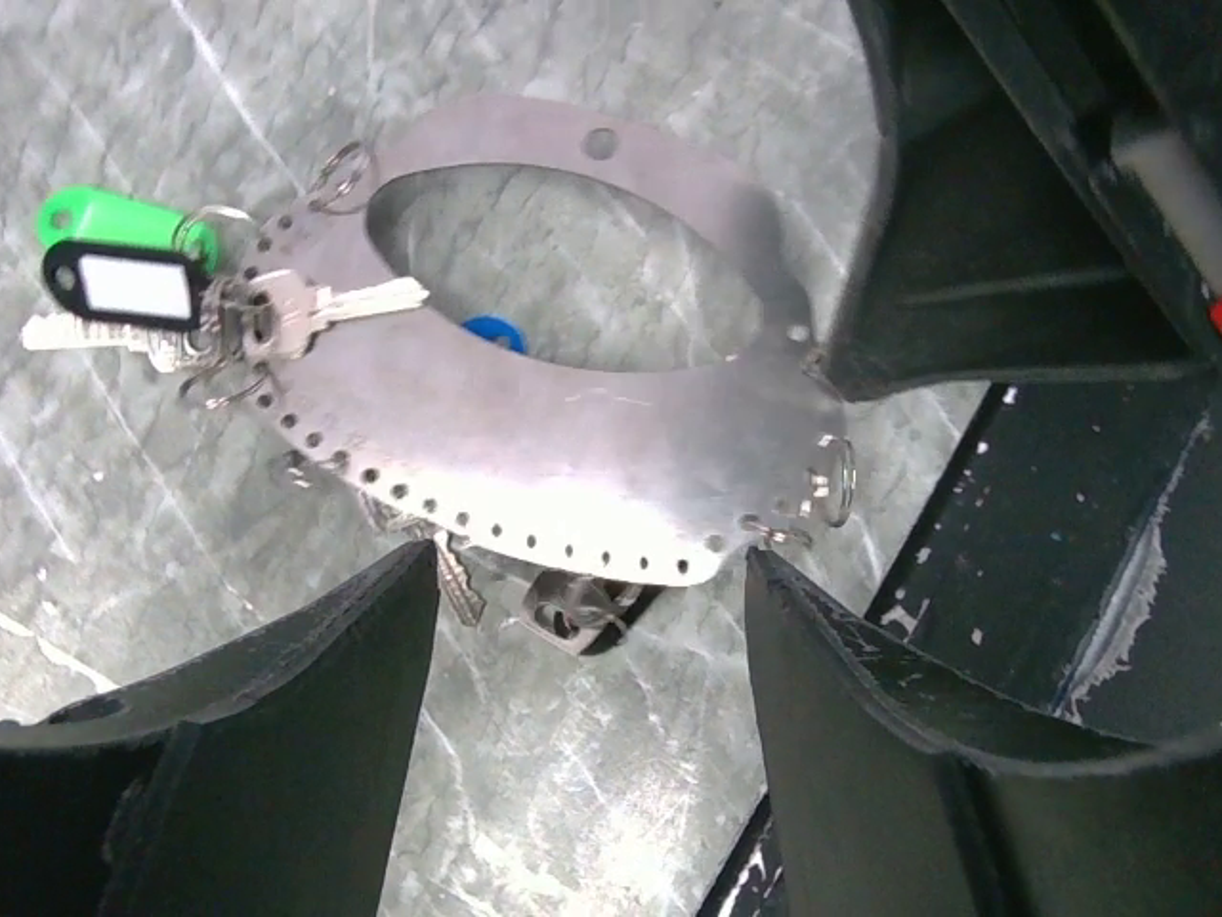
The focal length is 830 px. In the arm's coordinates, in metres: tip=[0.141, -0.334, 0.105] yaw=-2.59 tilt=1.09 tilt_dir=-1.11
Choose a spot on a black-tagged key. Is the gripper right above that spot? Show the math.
Black-tagged key: at (123, 285)
Spot straight below the gripper: (562, 577)
Offset right in the image ≈ -0.109 m
Offset up in the image ≈ 0.068 m
Image right, in the arm's axes = (cos(yaw), sin(yaw)) = (cos(-2.59), sin(-2.59)) = (-0.852, -0.524)
Image up, in the arm's axes = (-sin(yaw), cos(yaw)) = (0.524, -0.852)
Move = offset right × image right + offset up × image up = -0.109 × (-0.852, -0.524) + 0.068 × (0.524, -0.852) = (0.129, -0.001) m
Goal = tip + move = (0.141, -0.334) + (0.129, -0.001) = (0.270, -0.335) m
Length of the move = √(0.129² + (-0.001)²) = 0.129 m
Lined up (within 0.02 m)? 0.129 ≥ 0.02, so no
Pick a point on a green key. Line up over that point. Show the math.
Green key: at (83, 214)
Spot straight below the gripper: (562, 577)
Offset right in the image ≈ -0.127 m
Offset up in the image ≈ 0.092 m
Image right, in the arm's axes = (cos(yaw), sin(yaw)) = (cos(-2.59), sin(-2.59)) = (-0.852, -0.524)
Image up, in the arm's axes = (-sin(yaw), cos(yaw)) = (0.524, -0.852)
Move = offset right × image right + offset up × image up = -0.127 × (-0.852, -0.524) + 0.092 × (0.524, -0.852) = (0.156, -0.012) m
Goal = tip + move = (0.141, -0.334) + (0.156, -0.012) = (0.297, -0.346) m
Length of the move = √(0.156² + (-0.012)²) = 0.156 m
Lined up before the move (within 0.02 m)? 0.156 ≥ 0.02, so no
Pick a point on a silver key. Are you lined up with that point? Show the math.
Silver key: at (308, 306)
Spot straight below the gripper: (562, 577)
Offset right in the image ≈ -0.067 m
Offset up in the image ≈ 0.070 m
Image right, in the arm's axes = (cos(yaw), sin(yaw)) = (cos(-2.59), sin(-2.59)) = (-0.852, -0.524)
Image up, in the arm's axes = (-sin(yaw), cos(yaw)) = (0.524, -0.852)
Move = offset right × image right + offset up × image up = -0.067 × (-0.852, -0.524) + 0.070 × (0.524, -0.852) = (0.094, -0.025) m
Goal = tip + move = (0.141, -0.334) + (0.094, -0.025) = (0.235, -0.359) m
Length of the move = √(0.094² + (-0.025)²) = 0.097 m
Lined up (within 0.02 m)? 0.097 ≥ 0.02, so no
